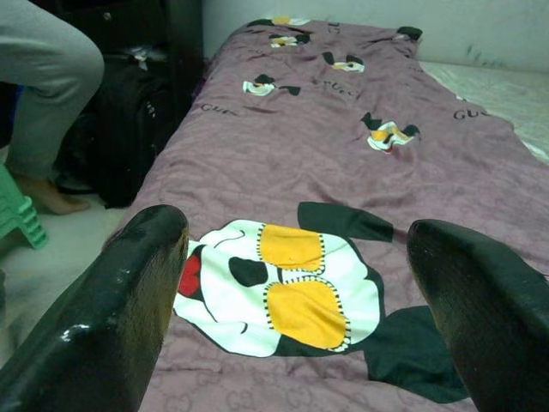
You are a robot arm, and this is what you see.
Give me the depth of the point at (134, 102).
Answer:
870 mm
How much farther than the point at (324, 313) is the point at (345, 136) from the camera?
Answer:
327 mm
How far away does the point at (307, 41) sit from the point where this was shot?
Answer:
1091 mm
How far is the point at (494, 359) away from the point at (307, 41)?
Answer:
1157 mm
